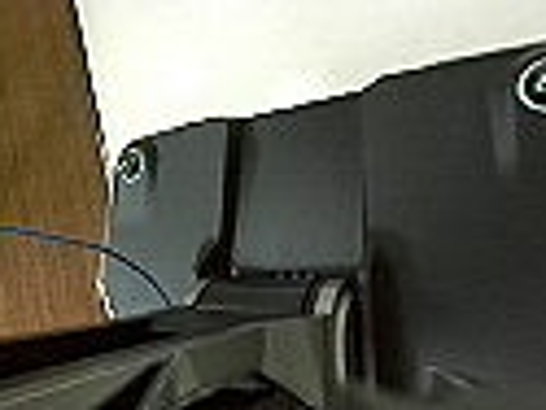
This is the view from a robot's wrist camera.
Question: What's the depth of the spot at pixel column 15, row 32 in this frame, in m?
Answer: 1.290

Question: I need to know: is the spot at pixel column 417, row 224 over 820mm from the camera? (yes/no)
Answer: No

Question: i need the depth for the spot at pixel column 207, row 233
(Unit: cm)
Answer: 53.2

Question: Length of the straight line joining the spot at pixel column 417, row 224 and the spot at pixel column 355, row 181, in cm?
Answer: 9.1

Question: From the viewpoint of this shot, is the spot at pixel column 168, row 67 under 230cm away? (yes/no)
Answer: Yes

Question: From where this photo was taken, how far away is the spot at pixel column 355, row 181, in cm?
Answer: 47.1

